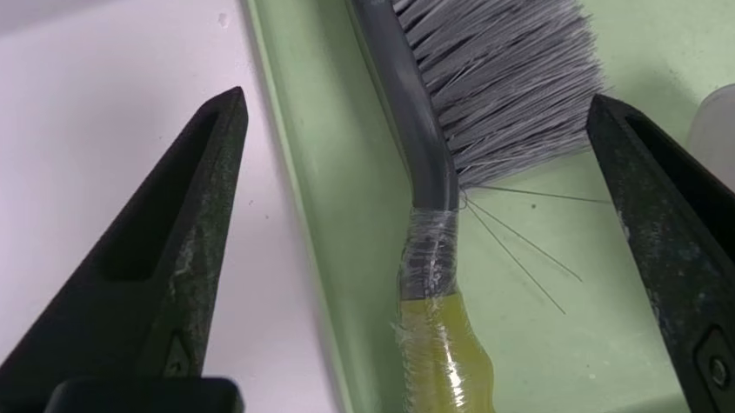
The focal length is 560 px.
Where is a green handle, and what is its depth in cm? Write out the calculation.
Position in the image: (449, 369)
Endpoints: (405, 368), (488, 356)
Size in pixels = √((488 − 405)² + (368 − 356)²) = 84 px
Physical size ≈ 2.7 cm
Distance = focal length × physical size ÷ size in pixels = 560 × 2.7 ÷ 84 = 18.0 cm
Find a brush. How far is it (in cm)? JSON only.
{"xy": [472, 30], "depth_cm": 20.8}
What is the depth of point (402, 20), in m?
0.210
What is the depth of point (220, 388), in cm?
5.9
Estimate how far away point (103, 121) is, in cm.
23.8
